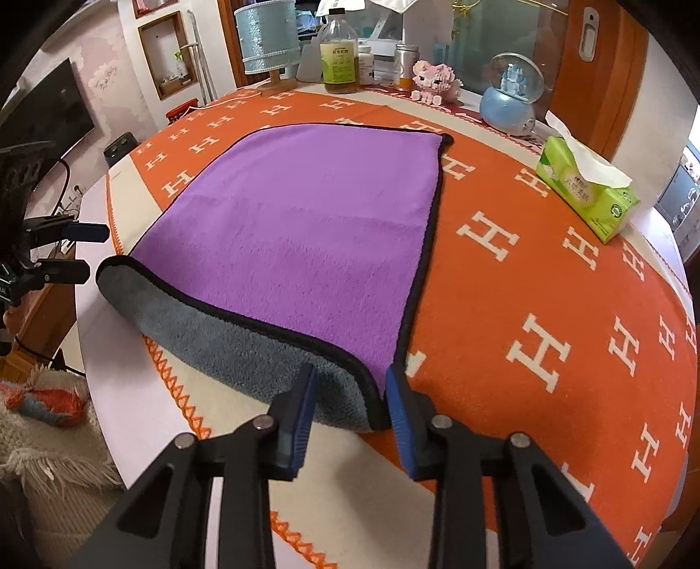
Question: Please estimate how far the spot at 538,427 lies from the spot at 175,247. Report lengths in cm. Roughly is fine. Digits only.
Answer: 33

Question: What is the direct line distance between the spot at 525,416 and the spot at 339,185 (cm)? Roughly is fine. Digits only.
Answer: 24

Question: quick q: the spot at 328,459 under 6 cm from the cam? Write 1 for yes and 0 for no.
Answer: 0

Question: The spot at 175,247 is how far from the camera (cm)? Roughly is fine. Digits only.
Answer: 21

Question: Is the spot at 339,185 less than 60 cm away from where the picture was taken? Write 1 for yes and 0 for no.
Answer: 1

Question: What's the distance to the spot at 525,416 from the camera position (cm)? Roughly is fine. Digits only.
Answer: 13

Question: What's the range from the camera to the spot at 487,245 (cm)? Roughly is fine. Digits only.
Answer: 20

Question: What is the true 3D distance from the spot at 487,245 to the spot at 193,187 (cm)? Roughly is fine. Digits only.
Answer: 32

